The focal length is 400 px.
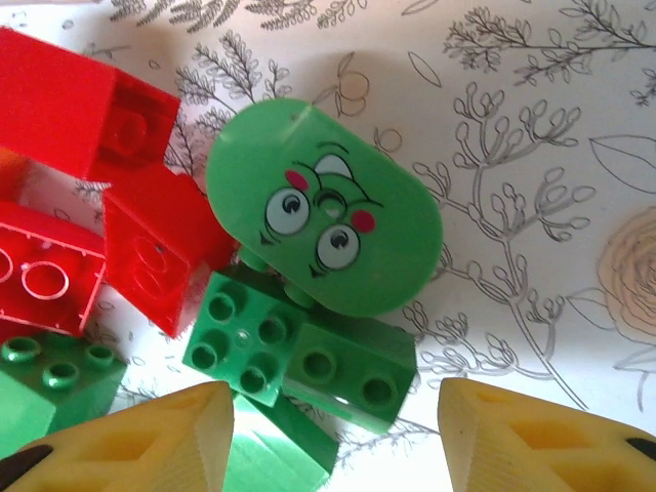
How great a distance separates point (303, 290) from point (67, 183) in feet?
0.346

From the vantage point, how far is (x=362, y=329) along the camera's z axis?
0.365ft

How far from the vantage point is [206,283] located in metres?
0.119

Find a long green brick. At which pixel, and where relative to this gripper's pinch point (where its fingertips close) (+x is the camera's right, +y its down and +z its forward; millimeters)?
(349, 374), offset (3, -4, 6)

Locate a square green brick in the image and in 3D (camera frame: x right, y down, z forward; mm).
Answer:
(247, 343), at (-24, 28, 115)

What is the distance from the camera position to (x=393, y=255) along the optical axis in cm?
9.5

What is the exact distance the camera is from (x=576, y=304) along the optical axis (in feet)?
0.389

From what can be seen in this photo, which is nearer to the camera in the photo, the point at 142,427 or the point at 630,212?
the point at 142,427

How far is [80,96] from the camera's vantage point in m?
0.105

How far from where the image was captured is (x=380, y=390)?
0.328 feet

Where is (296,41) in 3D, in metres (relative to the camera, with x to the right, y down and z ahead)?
(-0.011, -0.064, 0.126)

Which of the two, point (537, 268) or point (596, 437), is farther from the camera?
point (537, 268)

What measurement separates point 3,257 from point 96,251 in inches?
1.18

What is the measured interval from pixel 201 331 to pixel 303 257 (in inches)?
1.65

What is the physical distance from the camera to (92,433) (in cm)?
6.7

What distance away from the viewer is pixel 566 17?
0.112m

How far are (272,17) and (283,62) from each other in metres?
0.014

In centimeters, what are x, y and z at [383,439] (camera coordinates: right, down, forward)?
(1.8, 6.4, 13.3)

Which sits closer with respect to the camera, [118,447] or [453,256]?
[118,447]
